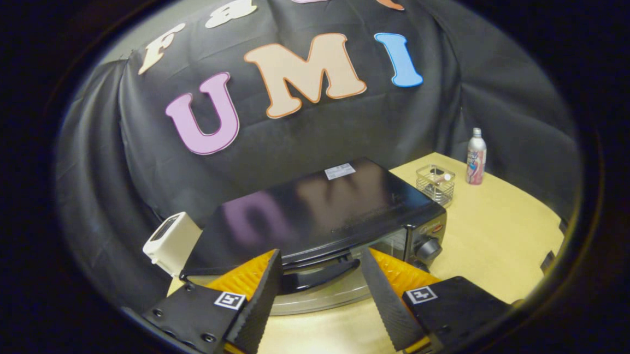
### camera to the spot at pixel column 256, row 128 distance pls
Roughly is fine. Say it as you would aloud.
Fifty-six centimetres

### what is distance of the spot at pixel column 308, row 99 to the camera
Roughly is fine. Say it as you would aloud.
Fifty-three centimetres

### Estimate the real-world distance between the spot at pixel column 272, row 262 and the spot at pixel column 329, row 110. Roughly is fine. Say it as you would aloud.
Fifty-five centimetres

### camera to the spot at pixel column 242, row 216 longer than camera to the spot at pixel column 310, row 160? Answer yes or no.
No

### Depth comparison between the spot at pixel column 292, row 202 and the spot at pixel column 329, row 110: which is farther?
The spot at pixel column 329, row 110

